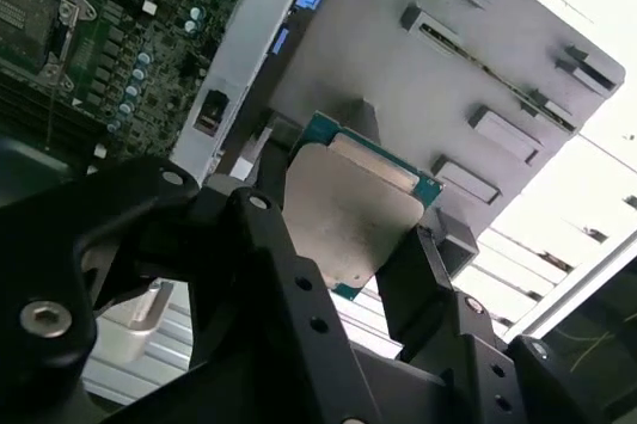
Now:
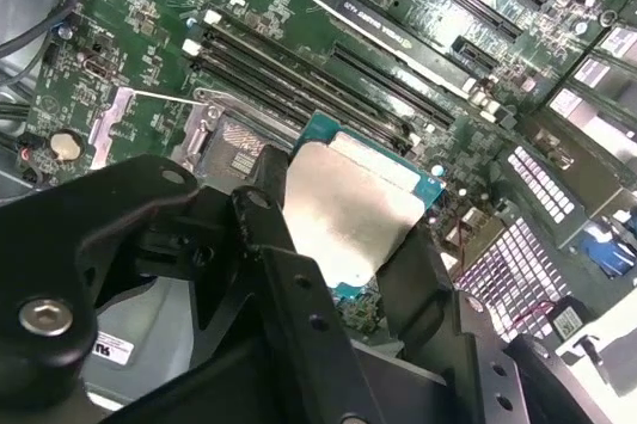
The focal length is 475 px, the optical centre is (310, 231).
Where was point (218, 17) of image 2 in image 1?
out of view
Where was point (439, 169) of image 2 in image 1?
[196, 10]
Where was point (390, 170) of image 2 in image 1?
moved
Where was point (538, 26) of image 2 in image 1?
out of view
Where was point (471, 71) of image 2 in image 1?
out of view
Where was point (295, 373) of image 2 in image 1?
on the gripper
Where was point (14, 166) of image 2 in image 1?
out of view
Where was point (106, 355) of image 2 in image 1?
out of view
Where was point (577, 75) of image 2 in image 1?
out of view
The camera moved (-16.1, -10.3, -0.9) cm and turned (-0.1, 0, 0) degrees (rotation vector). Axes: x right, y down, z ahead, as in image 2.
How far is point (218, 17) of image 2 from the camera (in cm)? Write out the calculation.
In image 1: out of view, so can't triangulate
Depth by eye: about 26.5 cm
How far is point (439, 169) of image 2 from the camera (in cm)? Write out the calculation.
In image 1: (196, 10)
Lens distortion: small
Without the rotation = (196, 10) rotated by (0.1, 0, 0) degrees = (196, 9)
Parallax in x = 196 - 439 = -243 px
Pixels from centre = 196 - 310 = -114 px
Depth = (focal length * move right - pixels from centre * move ahead) / parallax = (475 * (-16.1) - (-114) * (-0.9)) / (-243) = (-7647.5 - 102.6) / (-243) = -7750.1 / (-243) = 31.9 cm
